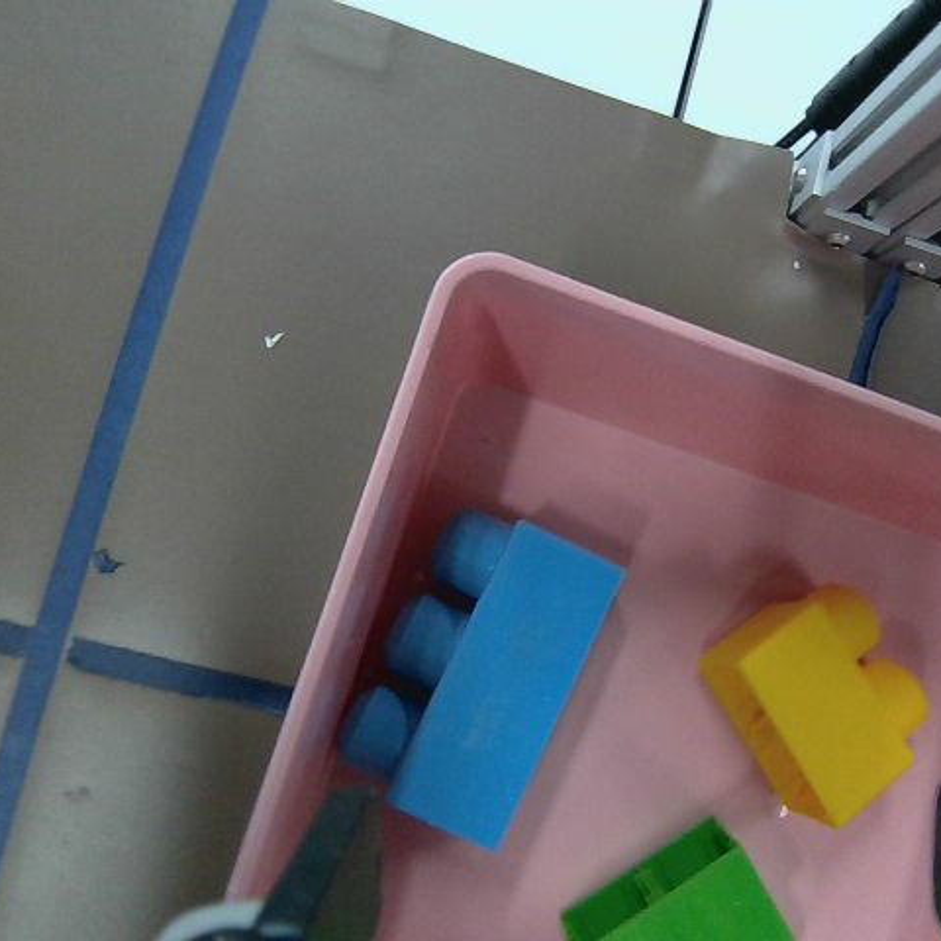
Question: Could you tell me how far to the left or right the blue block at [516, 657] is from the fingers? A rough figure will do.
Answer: Probably 4 centimeters left.

